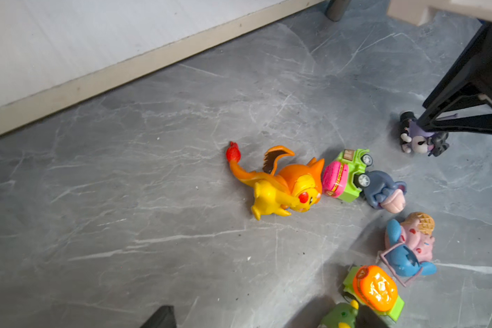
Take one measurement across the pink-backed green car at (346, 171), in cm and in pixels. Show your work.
Real size ≈ 4.5 cm
Edge pixels: (343, 200), (350, 149)
Size in pixels = √((350 - 343)² + (200 - 149)²) = 51 px
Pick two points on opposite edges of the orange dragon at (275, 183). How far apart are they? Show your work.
Real size ≈ 6.8 cm
Edge pixels: (239, 180), (322, 187)
Size in pixels = √((322 - 239)² + (187 - 180)²) = 83 px
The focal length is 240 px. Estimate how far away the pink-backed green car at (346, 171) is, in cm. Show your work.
Distance from the camera = focal length · real size / size in pixels = 240 · 4.5 / 51 = 21.2 cm
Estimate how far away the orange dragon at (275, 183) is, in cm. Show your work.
Distance from the camera = focal length · real size / size in pixels = 240 · 6.8 / 83 = 19.7 cm
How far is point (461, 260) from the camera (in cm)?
25.1
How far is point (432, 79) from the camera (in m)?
0.33
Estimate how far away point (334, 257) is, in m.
0.21
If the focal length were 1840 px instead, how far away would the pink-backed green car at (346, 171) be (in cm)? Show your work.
Distance from the camera = focal length · real size / size in pixels = 1840 · 4.5 / 51 = 162.4 cm
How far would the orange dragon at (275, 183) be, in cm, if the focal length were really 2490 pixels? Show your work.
Distance from the camera = focal length · real size / size in pixels = 2490 · 6.8 / 83 = 204.0 cm
